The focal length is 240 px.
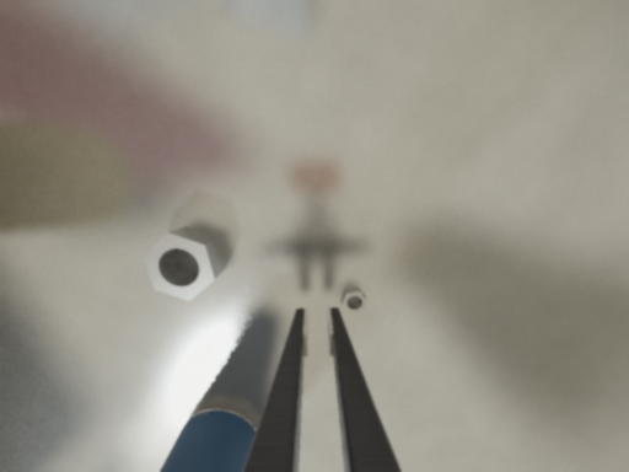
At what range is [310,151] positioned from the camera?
123 mm

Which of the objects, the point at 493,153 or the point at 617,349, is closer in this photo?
the point at 493,153

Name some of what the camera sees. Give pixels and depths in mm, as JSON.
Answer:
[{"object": "nut", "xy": [358, 304], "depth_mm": 140}]

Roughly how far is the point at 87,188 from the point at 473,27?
0.684 ft

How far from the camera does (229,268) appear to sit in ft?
0.451

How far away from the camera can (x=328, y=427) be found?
165 millimetres

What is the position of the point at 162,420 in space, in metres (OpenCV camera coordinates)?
(-0.105, 0.127, 0.164)

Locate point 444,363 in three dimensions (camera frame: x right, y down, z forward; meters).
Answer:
(0.083, 0.082, 0.153)

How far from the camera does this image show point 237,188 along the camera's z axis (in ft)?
0.417

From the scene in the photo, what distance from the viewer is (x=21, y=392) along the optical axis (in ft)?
0.519

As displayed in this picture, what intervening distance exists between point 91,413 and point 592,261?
0.331m

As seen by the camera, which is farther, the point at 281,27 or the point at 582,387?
the point at 582,387

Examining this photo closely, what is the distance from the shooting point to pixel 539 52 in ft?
0.368

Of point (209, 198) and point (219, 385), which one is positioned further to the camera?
point (219, 385)

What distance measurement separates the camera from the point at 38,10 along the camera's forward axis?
4.27 inches

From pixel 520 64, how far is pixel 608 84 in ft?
0.149

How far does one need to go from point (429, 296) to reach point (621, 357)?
0.134 m

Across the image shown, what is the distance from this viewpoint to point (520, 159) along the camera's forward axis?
0.123 metres
